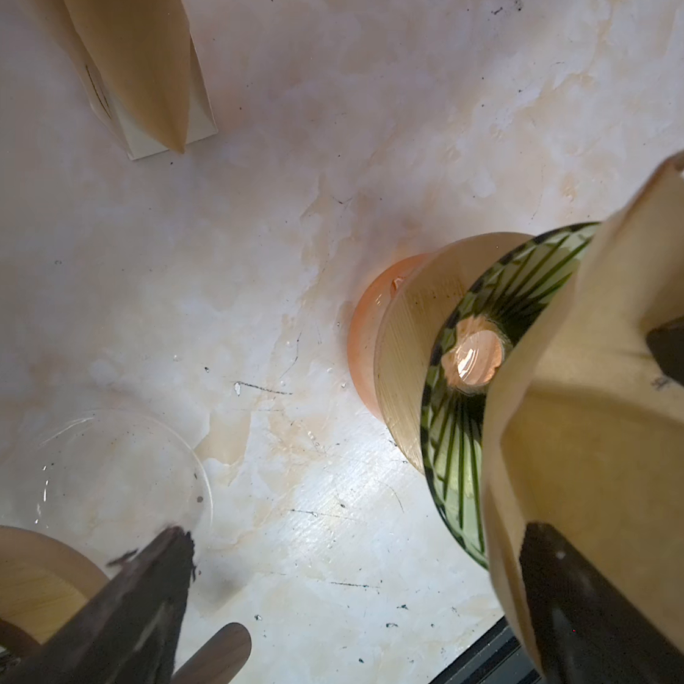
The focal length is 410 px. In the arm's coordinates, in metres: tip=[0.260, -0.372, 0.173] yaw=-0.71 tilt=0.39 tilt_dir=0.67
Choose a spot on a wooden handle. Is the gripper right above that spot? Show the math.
Wooden handle: pixel (215, 665)
Going straight down, the gripper lands at: (328, 387)
Error right in the picture ≈ -0.060 m
Error up in the picture ≈ -0.117 m
Picture right, in the arm's axes = (cos(yaw), sin(yaw)) = (cos(-0.71), sin(-0.71)) = (0.758, -0.652)
Picture up, in the arm's axes = (-sin(yaw), cos(yaw)) = (0.652, 0.758)
Move = error right × picture right + error up × picture up = -0.060 × (0.758, -0.652) + (-0.117) × (0.652, 0.758) = (-0.122, -0.050) m
Goal = tip + move = (0.260, -0.372) + (-0.122, -0.050) = (0.138, -0.422) m
Length of the move = √((-0.122)² + (-0.050)²) = 0.132 m
Lined up (within 0.02 m)? 0.132 ≥ 0.02, so no
